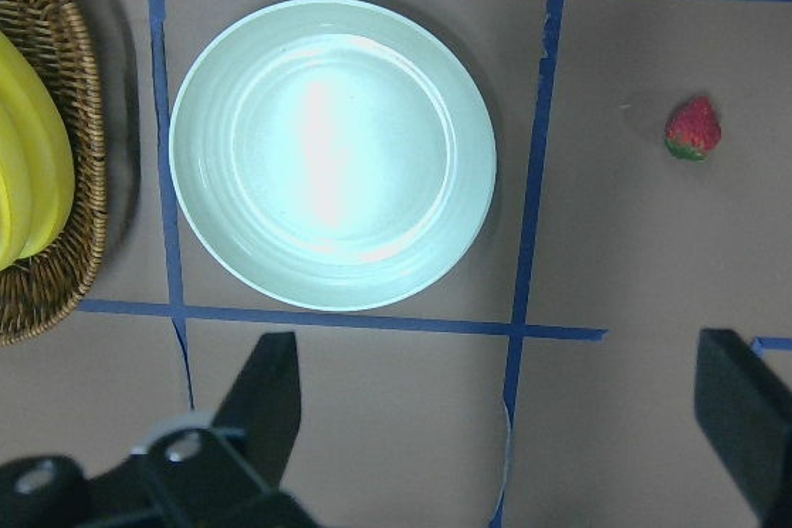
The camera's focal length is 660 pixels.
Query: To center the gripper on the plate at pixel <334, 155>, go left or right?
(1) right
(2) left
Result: (2)
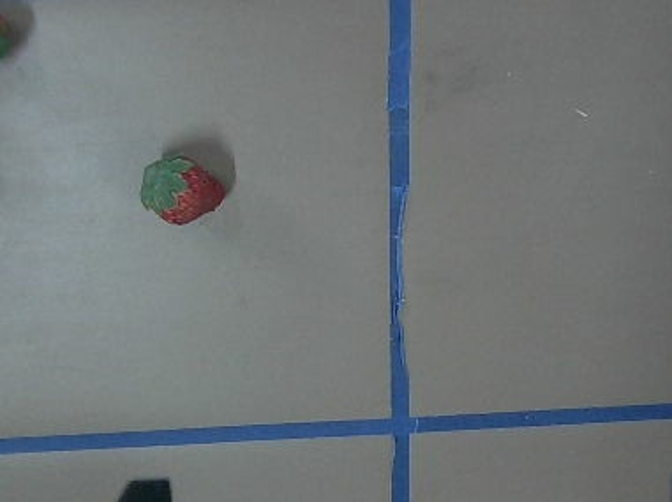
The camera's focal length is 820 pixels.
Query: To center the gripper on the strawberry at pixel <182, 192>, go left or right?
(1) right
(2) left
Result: (2)
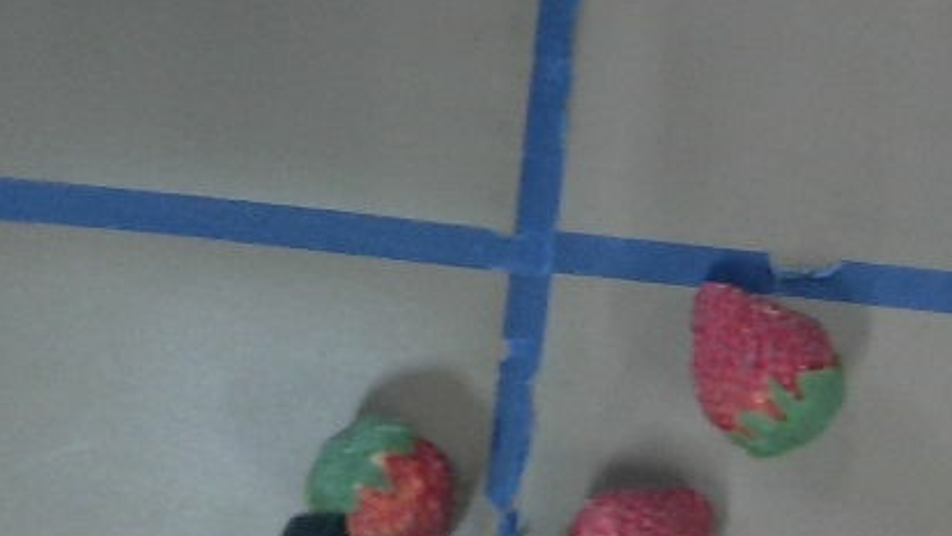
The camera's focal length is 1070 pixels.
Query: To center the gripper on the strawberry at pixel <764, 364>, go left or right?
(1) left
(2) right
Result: (2)
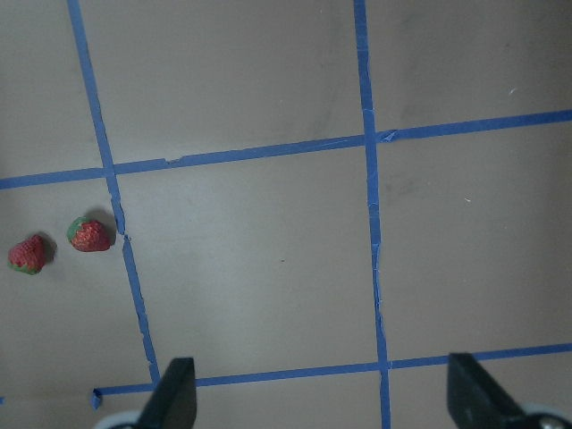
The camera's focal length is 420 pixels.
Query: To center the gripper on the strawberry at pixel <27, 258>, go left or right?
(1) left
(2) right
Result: (1)
